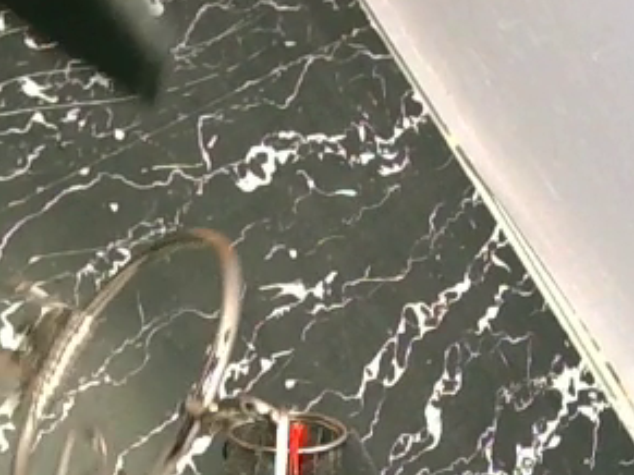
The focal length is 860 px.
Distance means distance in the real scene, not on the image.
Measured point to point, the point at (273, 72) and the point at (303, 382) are 22 centimeters apart.
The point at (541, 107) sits 68 centimeters from the camera.
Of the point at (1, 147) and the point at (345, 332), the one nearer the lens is the point at (1, 147).
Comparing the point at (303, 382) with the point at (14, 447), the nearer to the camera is the point at (14, 447).
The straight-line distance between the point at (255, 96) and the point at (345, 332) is 18 centimeters.
